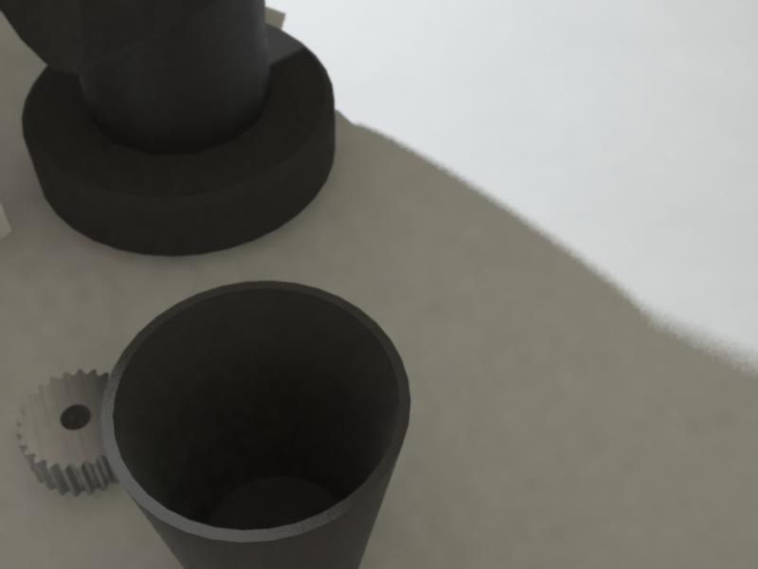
Prompt: Kindly provide the distance between the cup at [259, 426] and point [424, 555]. Answer in a sentence.
Response: The distance is about 71 mm.

Prompt: Quick one: depth of the gear at [57, 438]? Answer in a sentence.
Response: Its depth is about 324 mm.

Prompt: closest to cam between point [232, 178] and the cup at [259, 426]? Answer in a sentence.
Response: Pretty sure it's the cup at [259, 426].

Prompt: Estimate the real-world distance between point [442, 124] and the gear at [57, 438]. Answer in a sentence.
Response: My estimate is 238 mm.

Prompt: Is point [424, 555] or is point [137, 269] the farther one from the camera? Answer in a sentence.
Response: I'd go with point [137, 269].

